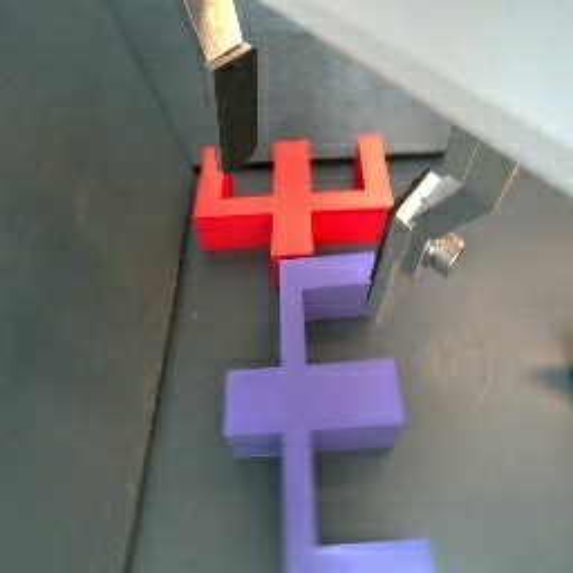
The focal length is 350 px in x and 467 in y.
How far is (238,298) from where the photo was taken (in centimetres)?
27.5

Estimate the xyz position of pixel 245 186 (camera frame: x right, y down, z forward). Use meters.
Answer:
(-0.033, -0.072, 0.332)

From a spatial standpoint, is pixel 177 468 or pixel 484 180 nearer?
pixel 484 180

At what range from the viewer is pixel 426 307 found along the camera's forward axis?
259 mm

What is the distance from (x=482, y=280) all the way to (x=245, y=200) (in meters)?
0.19

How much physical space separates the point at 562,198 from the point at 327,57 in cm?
22.5

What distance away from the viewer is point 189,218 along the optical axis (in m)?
0.32

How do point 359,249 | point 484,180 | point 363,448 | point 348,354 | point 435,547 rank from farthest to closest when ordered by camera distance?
point 359,249 → point 348,354 → point 363,448 → point 435,547 → point 484,180

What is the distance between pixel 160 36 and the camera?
1.070ft

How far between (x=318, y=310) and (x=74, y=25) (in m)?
0.26

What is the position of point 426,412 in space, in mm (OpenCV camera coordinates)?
(94, 60, 224)

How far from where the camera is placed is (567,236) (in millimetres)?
280

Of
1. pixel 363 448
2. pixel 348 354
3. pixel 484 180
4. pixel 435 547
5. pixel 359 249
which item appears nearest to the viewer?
pixel 484 180

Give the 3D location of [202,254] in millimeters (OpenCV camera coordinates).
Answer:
(-66, -22, 299)

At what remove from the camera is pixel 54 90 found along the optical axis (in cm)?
25.1

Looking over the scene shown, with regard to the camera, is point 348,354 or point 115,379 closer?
point 115,379

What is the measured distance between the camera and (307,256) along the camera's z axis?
0.25 meters

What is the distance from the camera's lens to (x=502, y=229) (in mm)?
288

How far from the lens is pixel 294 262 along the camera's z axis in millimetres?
248

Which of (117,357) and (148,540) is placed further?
(117,357)

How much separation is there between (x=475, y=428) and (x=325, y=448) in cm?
9.5

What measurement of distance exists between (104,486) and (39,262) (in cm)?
10.5

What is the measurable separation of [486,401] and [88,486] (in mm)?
241
